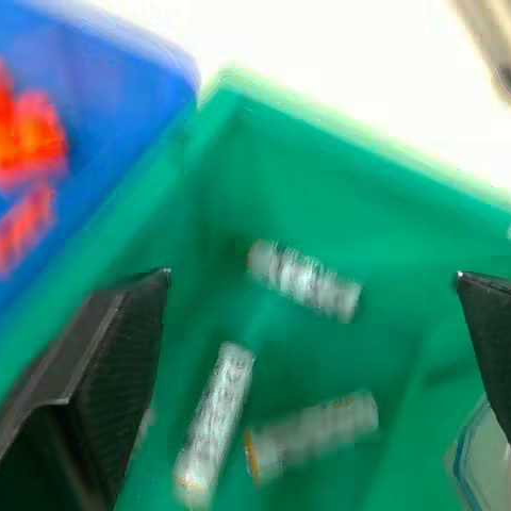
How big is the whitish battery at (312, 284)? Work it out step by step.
Actual size: about 5.4 cm
Endpoints: (249, 252), (356, 306)
Size in pixels = sqrt((356 - 249)^2 + (306 - 252)^2) = 120 px
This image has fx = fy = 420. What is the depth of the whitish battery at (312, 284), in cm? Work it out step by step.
Distance = focal length * actual size / size in pixels = 420 * 5.4 / 120 = 18.9 cm
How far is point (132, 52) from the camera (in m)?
0.152
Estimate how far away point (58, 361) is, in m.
0.061
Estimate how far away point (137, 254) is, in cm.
12.3
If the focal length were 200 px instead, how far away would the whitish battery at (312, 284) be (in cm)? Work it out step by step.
Distance = focal length * actual size / size in pixels = 200 * 5.4 / 120 = 9.0 cm
